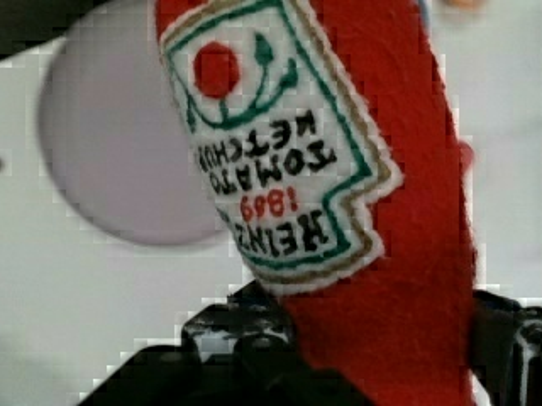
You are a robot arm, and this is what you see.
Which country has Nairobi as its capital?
Kenya
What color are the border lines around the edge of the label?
The label is edged with a green line and a tan or gold line outside it.
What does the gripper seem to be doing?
Grasping a toy ketchup bottle
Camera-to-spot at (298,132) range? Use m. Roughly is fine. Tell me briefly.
0.12 m or so.
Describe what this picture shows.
A red, fabric-looking ketchup bottle with a Heinz label appears upside down between black gripper fingers, with a pale round object on a white surface behind it.
